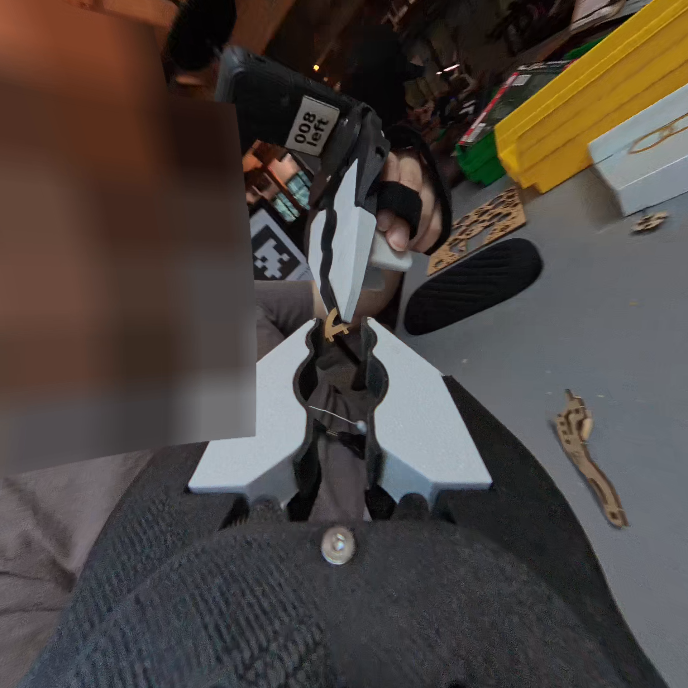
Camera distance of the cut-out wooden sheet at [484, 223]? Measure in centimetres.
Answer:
It's about 53.0 centimetres away.
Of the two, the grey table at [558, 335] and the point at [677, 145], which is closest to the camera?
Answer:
Should be the grey table at [558, 335].
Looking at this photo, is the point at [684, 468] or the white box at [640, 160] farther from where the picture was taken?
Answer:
I think the white box at [640, 160].
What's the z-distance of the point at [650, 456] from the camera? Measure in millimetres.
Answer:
That's 163 millimetres.
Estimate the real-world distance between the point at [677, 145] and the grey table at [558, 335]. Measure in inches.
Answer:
Roughly 11.6 inches in a straight line.
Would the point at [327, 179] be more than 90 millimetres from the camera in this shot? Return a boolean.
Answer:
true
